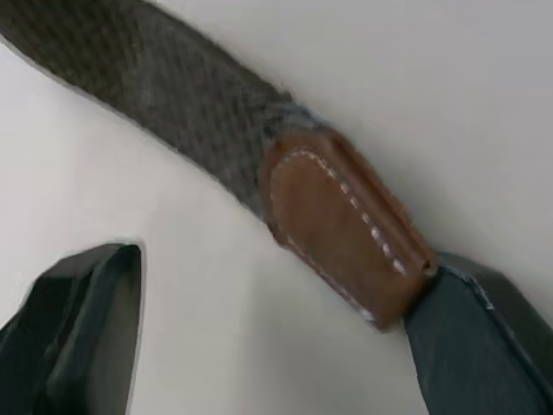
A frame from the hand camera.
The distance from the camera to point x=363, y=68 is 10.3 centimetres.
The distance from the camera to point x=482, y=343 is 6.9 centimetres.
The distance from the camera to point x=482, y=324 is 6.9 centimetres.
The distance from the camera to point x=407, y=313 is 8.9 centimetres.
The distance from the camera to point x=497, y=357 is 6.6 centimetres.
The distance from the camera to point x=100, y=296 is 6.7 centimetres.
